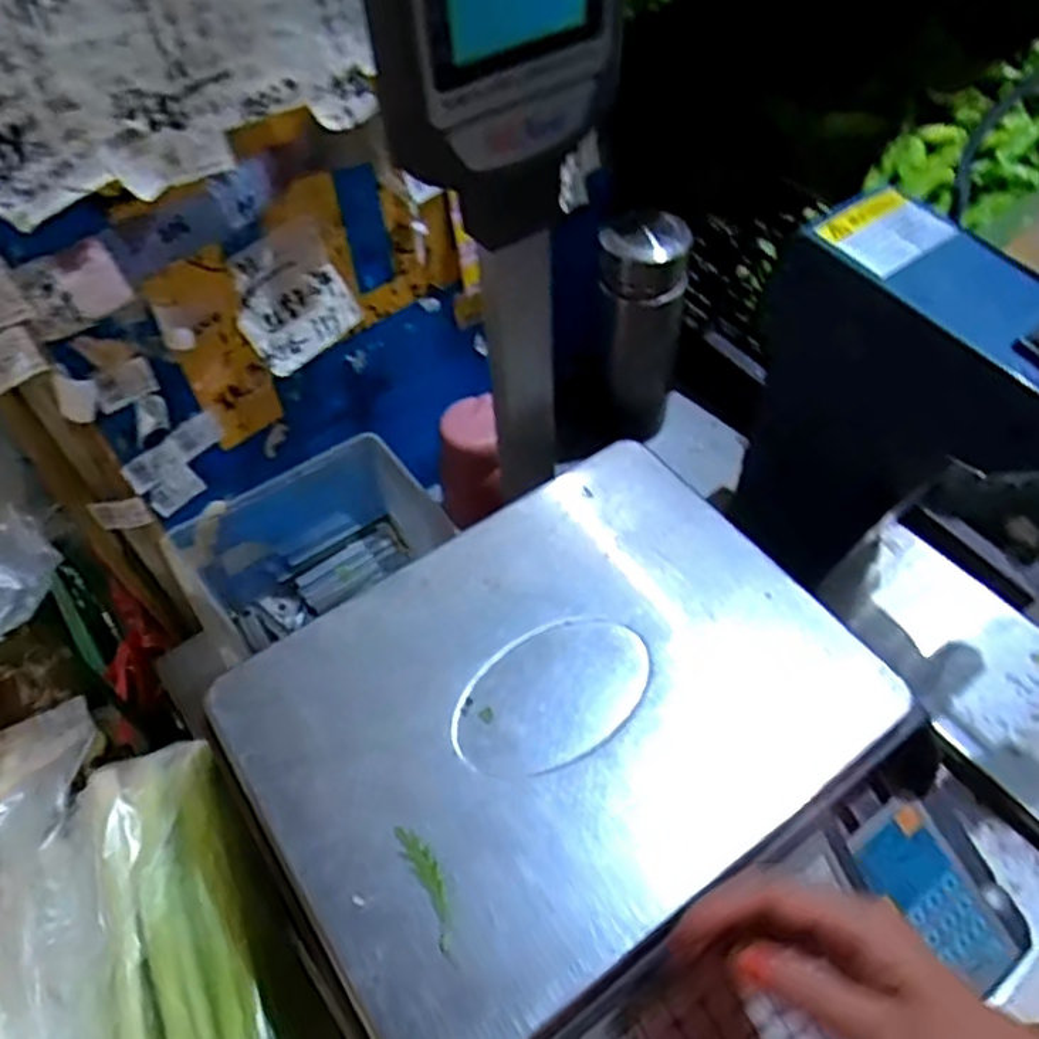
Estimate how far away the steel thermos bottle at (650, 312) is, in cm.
73.7
